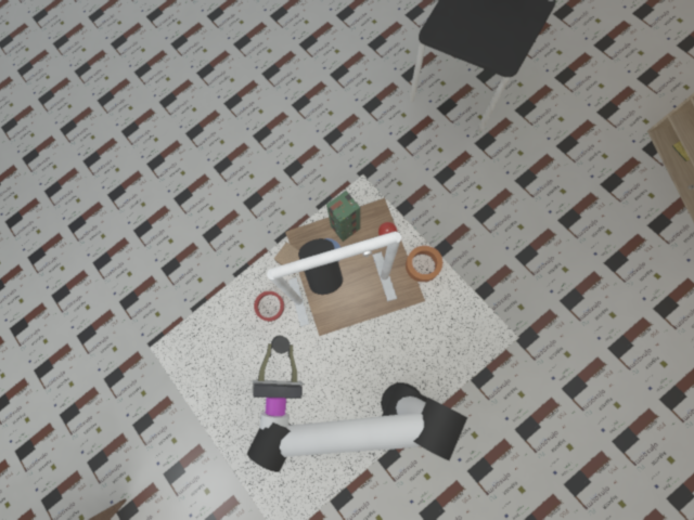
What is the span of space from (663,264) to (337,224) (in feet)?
5.357

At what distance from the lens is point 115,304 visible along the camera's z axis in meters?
2.128

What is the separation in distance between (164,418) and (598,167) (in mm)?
2385

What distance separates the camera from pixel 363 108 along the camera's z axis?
7.676ft

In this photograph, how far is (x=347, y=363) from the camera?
1382 millimetres

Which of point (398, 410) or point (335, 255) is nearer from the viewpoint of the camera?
point (335, 255)

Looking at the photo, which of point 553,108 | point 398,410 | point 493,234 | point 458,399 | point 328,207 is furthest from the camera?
point 553,108

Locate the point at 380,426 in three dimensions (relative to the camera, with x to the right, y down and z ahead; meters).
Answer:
(0.075, 0.391, 1.042)

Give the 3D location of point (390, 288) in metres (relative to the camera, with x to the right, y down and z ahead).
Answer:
(0.137, 0.092, 1.421)

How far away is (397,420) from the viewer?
1.044 metres

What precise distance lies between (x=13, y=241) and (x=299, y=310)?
6.136 ft

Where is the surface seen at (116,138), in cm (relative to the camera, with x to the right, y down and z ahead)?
(-129.5, -68.6, 235.0)

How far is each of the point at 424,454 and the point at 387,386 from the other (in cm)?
76.4

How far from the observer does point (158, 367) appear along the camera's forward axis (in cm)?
205.0

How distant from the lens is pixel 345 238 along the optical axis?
1.459 metres

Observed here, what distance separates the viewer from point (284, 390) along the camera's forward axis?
110.5 cm

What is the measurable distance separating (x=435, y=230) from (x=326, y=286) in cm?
122.4

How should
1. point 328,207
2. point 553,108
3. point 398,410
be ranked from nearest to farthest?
point 398,410 → point 328,207 → point 553,108

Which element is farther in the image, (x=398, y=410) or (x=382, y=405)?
(x=382, y=405)

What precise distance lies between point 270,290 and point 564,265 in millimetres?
1425

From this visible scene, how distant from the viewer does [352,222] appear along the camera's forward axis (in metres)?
1.357

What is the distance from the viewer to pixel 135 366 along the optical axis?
6.737 feet
